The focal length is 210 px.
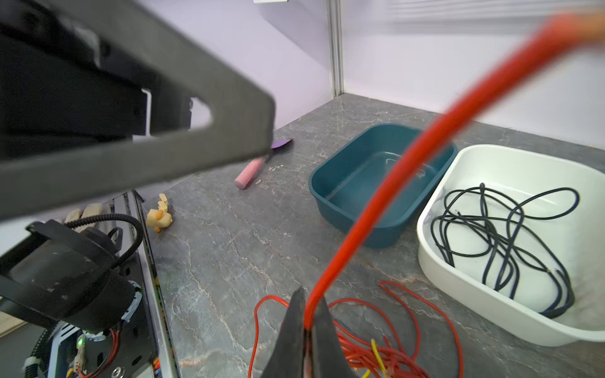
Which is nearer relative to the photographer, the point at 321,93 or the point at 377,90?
the point at 377,90

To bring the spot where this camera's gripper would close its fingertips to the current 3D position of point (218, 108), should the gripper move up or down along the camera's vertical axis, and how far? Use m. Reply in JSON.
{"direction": "up", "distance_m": 0.067}

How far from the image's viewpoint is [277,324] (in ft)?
0.861

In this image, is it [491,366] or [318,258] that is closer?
[491,366]

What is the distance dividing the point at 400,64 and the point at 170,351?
30.32 inches

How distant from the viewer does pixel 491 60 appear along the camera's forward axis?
469mm

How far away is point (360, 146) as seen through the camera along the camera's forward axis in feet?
1.420

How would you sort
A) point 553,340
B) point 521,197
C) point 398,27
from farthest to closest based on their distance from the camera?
point 398,27, point 521,197, point 553,340

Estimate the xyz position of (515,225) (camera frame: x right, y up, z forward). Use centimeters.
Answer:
(29.6, -5.8, 29.9)

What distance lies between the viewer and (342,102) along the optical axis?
723 millimetres

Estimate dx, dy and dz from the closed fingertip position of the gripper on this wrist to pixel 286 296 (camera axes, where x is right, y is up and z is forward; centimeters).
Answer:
(-2.5, -9.4, 19.1)

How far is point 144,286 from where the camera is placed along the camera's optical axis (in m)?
0.331

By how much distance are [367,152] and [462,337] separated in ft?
1.039

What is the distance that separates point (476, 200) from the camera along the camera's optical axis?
0.342 m

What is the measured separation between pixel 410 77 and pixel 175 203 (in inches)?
27.32

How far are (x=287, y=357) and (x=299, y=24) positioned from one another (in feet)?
2.482

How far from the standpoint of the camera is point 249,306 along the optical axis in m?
0.284

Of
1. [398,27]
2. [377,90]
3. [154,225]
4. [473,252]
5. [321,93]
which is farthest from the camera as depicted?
[321,93]

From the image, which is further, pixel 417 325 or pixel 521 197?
pixel 521 197

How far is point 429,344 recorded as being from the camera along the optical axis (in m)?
0.224

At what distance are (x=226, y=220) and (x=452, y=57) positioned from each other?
63.3cm

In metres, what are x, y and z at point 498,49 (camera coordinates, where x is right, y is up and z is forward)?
(0.411, 0.264, 0.452)

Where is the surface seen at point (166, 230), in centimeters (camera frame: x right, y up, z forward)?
(-27.5, -9.0, 41.7)

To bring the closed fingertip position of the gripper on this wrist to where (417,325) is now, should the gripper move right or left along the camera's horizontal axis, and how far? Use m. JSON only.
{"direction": "right", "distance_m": 0.125}

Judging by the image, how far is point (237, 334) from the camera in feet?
0.861

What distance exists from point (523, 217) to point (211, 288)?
0.442 meters

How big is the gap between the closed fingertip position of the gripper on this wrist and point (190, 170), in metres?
0.073
